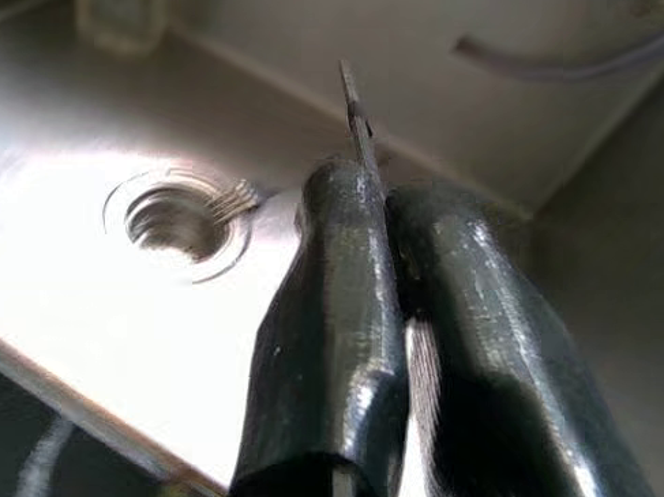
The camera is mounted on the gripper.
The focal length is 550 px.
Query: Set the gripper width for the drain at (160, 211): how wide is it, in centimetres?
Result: 10.8cm.
